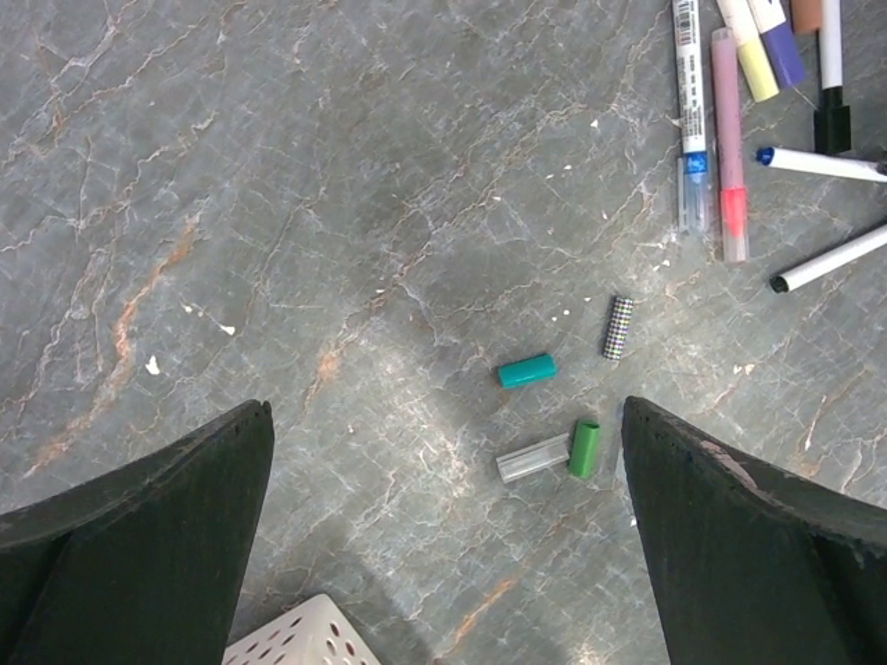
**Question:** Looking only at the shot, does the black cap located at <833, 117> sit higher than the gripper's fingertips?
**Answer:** Yes.

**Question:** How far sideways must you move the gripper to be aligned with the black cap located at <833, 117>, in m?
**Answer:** Maybe 0.200 metres to the right.

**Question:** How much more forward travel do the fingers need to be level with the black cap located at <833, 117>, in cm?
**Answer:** Close to 20.0 centimetres.

